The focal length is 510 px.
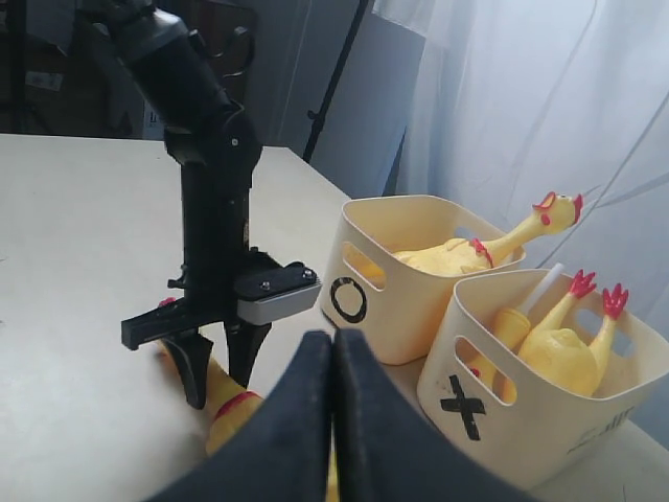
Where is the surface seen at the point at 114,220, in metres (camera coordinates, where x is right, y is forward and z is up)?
(-0.307, 0.728, 0.013)

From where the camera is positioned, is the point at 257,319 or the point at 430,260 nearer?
the point at 257,319

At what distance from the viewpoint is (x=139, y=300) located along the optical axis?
1.955 feet

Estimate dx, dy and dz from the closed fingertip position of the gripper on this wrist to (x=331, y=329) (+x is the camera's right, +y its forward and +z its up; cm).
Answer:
(-0.1, 53.3, -9.6)

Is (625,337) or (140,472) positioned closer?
(140,472)

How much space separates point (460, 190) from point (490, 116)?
162mm

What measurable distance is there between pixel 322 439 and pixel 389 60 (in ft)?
4.472

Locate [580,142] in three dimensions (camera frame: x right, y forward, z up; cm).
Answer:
(40.4, 84.6, 14.1)

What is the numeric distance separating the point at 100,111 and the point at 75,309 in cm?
168.4

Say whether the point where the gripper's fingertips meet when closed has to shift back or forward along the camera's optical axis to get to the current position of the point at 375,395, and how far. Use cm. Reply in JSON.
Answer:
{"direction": "back", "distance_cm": 3.4}

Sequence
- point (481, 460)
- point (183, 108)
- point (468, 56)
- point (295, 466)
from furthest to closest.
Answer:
1. point (468, 56)
2. point (481, 460)
3. point (183, 108)
4. point (295, 466)

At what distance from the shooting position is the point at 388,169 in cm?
139.3

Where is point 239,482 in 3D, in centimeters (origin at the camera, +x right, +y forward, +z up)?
(-1.1, 6.2, -3.0)

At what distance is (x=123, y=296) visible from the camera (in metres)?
0.595

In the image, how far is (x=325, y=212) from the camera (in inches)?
37.56

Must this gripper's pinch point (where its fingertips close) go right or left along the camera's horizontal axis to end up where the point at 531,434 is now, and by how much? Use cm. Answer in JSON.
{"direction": "right", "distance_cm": 17.9}

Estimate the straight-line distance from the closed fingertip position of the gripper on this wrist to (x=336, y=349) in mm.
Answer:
18

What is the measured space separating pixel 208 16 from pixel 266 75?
29.6 centimetres

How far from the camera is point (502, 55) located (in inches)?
37.84

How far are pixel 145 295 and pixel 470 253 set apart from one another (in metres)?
0.395

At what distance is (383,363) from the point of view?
0.621m

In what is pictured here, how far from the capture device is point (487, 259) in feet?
2.073

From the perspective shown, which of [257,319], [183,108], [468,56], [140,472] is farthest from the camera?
[468,56]

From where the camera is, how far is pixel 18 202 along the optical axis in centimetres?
69.9

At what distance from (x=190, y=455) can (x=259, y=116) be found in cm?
175.8

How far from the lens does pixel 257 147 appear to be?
382mm

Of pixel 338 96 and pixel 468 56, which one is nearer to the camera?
pixel 468 56
